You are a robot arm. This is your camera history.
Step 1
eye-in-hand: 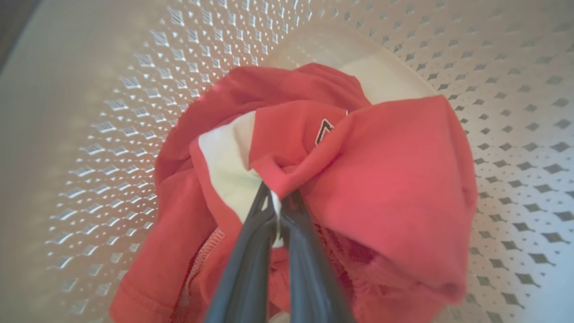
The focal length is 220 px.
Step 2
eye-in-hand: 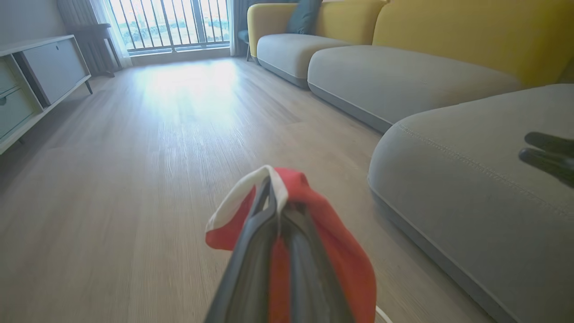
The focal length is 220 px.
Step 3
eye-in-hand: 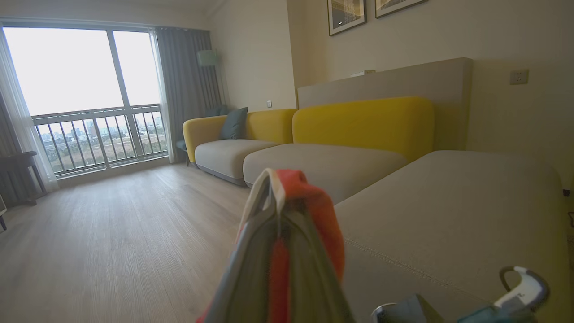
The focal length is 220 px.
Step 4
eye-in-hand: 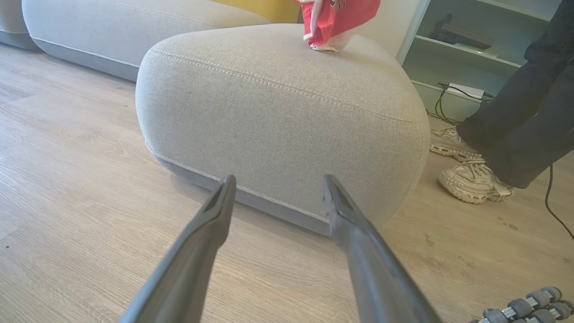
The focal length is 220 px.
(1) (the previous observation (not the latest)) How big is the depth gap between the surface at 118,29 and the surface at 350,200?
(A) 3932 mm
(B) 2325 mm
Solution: B
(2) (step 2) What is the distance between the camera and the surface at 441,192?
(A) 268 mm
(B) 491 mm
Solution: B
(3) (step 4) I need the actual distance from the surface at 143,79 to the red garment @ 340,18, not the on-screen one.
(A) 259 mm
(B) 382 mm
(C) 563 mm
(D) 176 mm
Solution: B
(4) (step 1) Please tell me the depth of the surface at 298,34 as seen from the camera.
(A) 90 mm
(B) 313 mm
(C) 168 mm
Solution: C
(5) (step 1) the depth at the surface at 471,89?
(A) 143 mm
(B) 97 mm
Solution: A
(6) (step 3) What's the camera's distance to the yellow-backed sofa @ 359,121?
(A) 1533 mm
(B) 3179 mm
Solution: A
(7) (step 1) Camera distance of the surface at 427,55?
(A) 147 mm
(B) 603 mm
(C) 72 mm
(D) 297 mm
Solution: A
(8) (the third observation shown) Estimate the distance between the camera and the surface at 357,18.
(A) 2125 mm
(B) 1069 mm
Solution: A
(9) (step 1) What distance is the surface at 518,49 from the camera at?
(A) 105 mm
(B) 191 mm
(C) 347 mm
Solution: A
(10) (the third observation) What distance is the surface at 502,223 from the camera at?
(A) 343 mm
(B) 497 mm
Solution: B
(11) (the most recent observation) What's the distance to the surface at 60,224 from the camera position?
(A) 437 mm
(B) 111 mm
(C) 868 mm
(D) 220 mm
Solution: A
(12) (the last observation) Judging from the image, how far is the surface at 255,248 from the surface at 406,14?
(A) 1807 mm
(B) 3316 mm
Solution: A
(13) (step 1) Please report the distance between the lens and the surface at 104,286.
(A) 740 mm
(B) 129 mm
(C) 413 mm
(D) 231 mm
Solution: B
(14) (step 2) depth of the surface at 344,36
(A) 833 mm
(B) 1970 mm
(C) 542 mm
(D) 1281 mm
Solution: B
